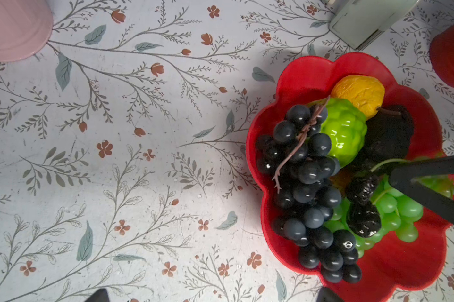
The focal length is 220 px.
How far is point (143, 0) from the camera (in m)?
0.262
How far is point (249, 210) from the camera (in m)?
0.249
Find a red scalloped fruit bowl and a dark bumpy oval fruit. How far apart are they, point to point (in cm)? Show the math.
Red scalloped fruit bowl: at (400, 265), depth ≈ 23.7 cm
Dark bumpy oval fruit: at (362, 217), depth ≈ 19.2 cm
Gap in the image plane ≈ 9.3 cm
Depth gap = 23.7 − 19.2 = 4.5 cm
Straight-line distance = √(gap in the image plane² + depth gap²) = √(9.3² + 4.5²) = 10.3 cm
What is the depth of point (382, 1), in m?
0.250
